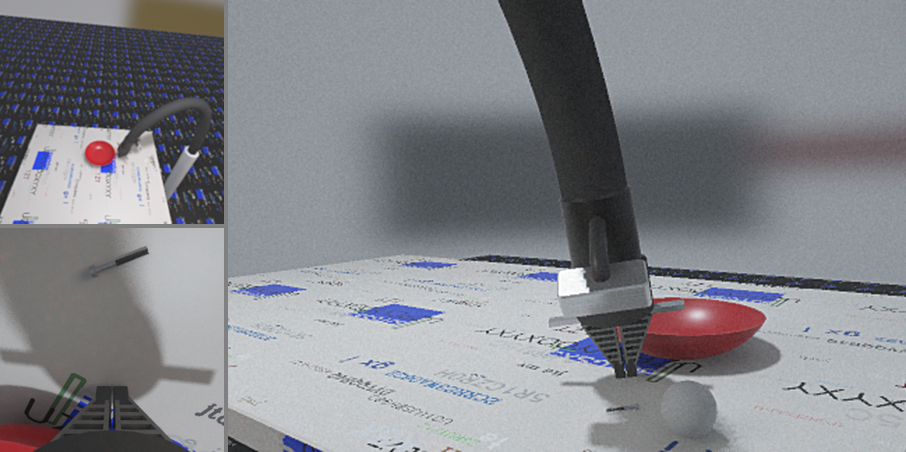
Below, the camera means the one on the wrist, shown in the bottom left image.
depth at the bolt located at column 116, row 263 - 0.08 metres
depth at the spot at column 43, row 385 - 0.14 metres
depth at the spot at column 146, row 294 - 0.09 metres
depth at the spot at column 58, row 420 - 0.16 metres
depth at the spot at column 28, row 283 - 0.10 metres
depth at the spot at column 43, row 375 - 0.13 metres
